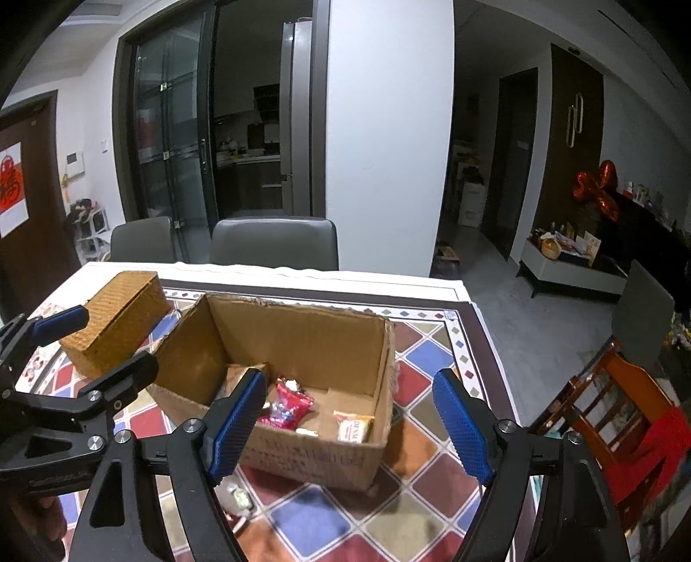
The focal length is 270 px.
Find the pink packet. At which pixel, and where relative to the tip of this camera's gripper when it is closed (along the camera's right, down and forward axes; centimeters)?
[287, 407], offset (-7.9, 10.1, 18.1)

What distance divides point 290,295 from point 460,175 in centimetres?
337.0

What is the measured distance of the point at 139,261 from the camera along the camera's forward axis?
77.2cm

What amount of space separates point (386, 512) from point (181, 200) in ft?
6.381

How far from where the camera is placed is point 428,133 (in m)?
1.051

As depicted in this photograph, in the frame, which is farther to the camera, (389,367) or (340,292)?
(340,292)

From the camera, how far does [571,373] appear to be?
1.220 metres

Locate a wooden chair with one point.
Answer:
(622, 402)

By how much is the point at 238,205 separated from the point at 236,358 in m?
3.556

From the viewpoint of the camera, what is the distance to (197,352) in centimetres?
28.9

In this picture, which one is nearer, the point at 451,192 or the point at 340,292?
the point at 340,292

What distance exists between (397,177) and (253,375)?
1.285 metres

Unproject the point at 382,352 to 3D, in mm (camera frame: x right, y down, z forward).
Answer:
(38, 63, 299)

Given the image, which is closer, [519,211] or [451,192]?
[519,211]

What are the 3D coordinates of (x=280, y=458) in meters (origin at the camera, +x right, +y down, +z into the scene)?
(-0.063, 0.145, 0.204)

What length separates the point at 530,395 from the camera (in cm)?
113.7

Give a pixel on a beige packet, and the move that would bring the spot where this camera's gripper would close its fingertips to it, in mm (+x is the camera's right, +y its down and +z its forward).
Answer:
[355, 428], offset (6, 116, 156)

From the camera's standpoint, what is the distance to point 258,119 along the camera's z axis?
2928 millimetres

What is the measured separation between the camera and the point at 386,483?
0.846ft

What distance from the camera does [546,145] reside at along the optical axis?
1509 millimetres
